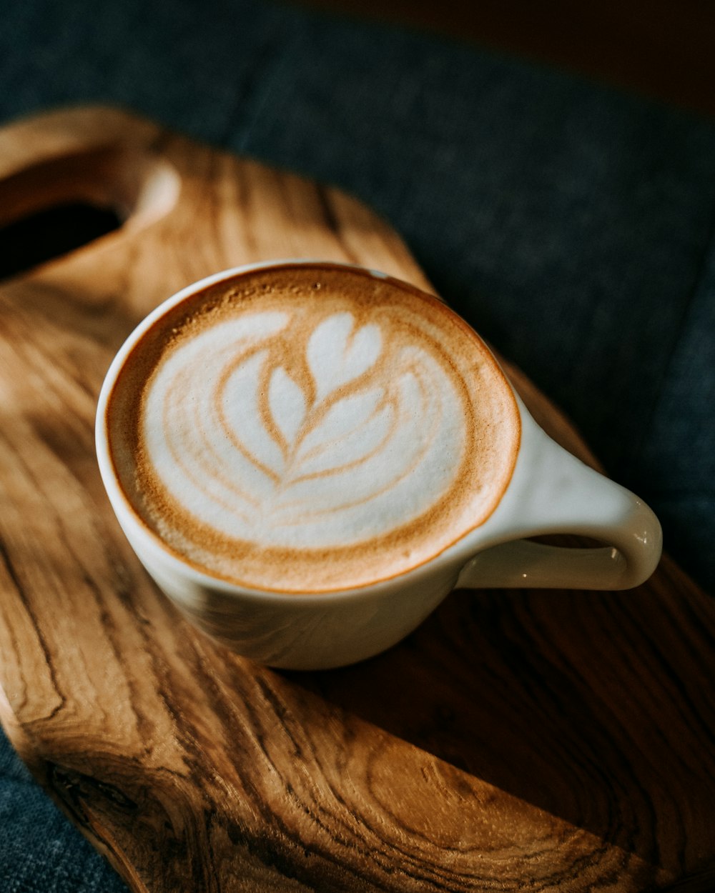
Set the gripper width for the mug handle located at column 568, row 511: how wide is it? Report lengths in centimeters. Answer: 3.9 cm
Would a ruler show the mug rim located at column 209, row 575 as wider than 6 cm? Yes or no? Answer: yes
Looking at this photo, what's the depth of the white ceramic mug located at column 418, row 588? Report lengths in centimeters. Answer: 28.4 cm
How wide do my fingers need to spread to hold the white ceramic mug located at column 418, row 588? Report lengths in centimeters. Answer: 8.1 cm
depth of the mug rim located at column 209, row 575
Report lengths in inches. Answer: 11.0 in
